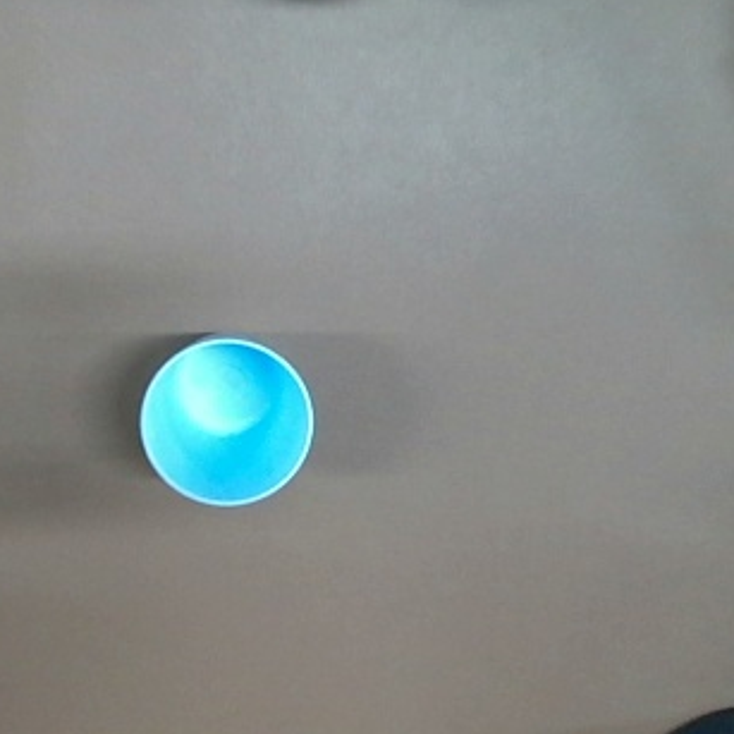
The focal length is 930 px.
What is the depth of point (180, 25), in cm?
43.3
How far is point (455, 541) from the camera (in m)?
0.519
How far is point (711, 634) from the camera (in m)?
0.540
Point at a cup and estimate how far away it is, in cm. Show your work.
Location: (228, 419)
Opposite edges: (142, 420), (312, 420)
Apparent size = 312 - 142 = 170 px
Real size: about 8.2 cm
Depth = focal length * real size / apparent size = 930 * 8.2 / 170 = 44.9 cm
